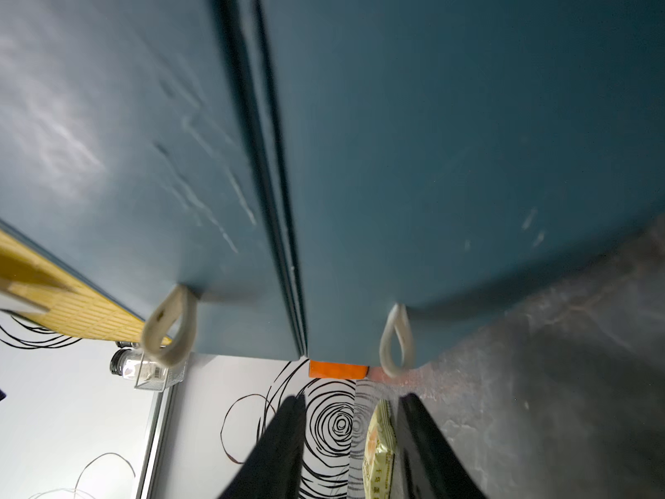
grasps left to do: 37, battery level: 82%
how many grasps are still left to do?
there are 37 grasps left to do.
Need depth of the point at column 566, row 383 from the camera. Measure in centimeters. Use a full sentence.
The point at column 566, row 383 has a depth from the camera of 6.6 cm.
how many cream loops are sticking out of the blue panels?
two
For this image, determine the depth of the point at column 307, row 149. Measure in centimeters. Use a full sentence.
The distance from the camera to the point at column 307, row 149 comes out to 4.5 cm.
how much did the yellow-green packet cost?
can't tell from the photo
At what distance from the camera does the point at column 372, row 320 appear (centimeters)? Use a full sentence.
The distance between the lens and the point at column 372, row 320 is 10.7 cm.
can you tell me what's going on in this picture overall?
it's a tilted close-up of scuffed blue-teal panels with cream loops sticking out of them. below them is a white surface with black swirly lines, along with a yellow-green packet and something orange. dark gripper fingers poke in from the bottom edge.
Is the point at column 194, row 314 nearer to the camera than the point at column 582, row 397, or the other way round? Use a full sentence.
Looking at the point at column 582, row 397 and the point at column 194, row 314, what sits nearer the lens is the point at column 582, row 397.
